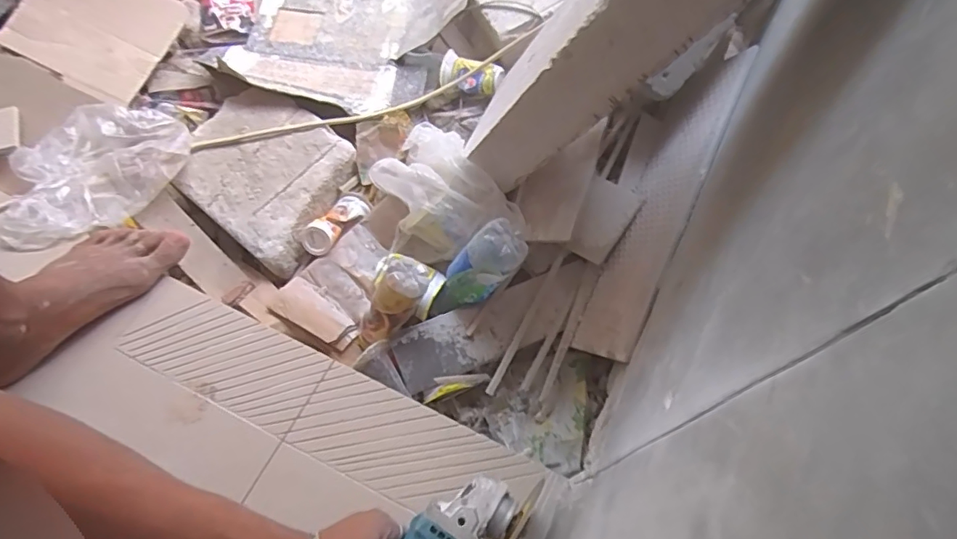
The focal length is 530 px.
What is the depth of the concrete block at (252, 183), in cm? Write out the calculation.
Edge pixels: (195, 131), (322, 214)
Real size ≈ 21.5 cm
Size in pixels = √((322 − 195)² + (214 − 131)²) = 152 px
Depth = focal length × real size ÷ size in pixels = 530 × 21.5 ÷ 152 = 75.0 cm
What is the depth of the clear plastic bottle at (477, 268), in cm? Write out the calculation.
Edge pixels: (514, 227), (429, 318)
Real size ≈ 15.1 cm
Size in pixels = √((514 − 429)² + (318 − 227)²) = 125 px
Depth = focal length × real size ÷ size in pixels = 530 × 15.1 ÷ 125 = 64.0 cm
